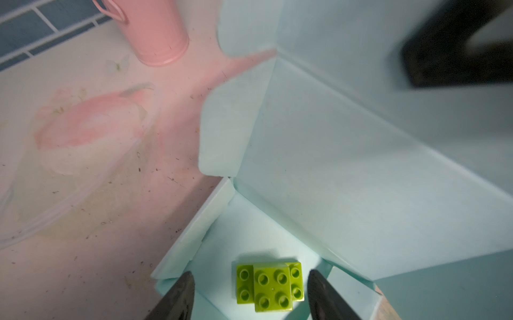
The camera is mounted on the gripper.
After a horizontal flip of the picture, would the green toy brick @ column 244, row 270 sit further to the right or left than the pink cup @ column 148, row 20?
[A] left
[B] right
Answer:
[A] left
Which way would a fan aimed from the green toy brick @ column 244, row 270 at the pink cup @ column 148, row 20 push the air, left or right as seen by the camera?
[A] left
[B] right
Answer:
[A] left
